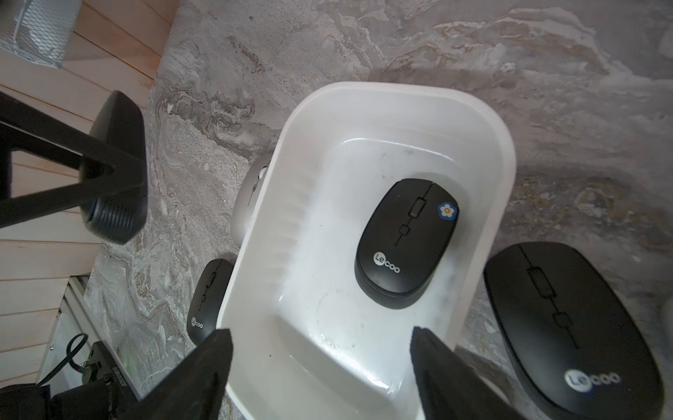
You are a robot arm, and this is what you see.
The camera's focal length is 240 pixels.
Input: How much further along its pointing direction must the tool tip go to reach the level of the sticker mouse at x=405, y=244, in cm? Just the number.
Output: 8.0
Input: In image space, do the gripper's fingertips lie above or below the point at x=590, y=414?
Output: above
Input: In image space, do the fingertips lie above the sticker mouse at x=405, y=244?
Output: no
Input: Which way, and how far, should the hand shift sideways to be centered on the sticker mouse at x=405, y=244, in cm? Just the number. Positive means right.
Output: 5.9
